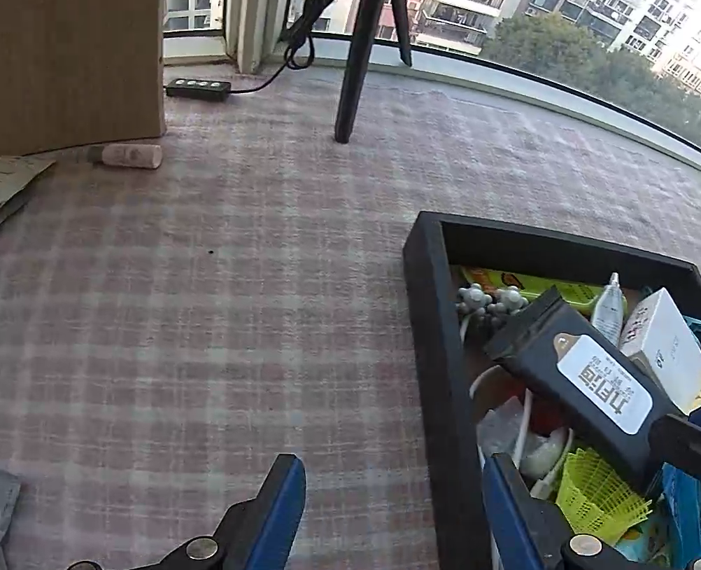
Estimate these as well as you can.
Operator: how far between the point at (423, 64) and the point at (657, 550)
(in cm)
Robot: 56.9
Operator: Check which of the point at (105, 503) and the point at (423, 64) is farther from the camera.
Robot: point at (423, 64)
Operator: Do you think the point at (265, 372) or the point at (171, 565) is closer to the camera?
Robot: point at (171, 565)
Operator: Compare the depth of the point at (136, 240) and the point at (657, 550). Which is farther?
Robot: point at (136, 240)
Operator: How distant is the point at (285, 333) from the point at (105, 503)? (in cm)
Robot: 17.3
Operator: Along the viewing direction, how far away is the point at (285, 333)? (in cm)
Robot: 30.3
